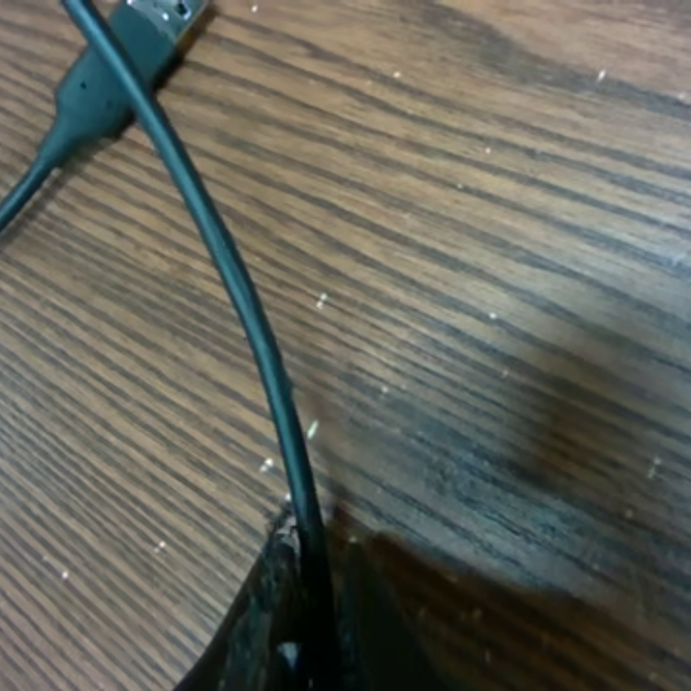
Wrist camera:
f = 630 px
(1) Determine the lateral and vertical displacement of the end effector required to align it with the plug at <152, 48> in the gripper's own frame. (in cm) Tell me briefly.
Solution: I'd say 3.9cm to the left and 7.3cm up.
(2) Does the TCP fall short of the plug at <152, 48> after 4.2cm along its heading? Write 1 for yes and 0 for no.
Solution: 1
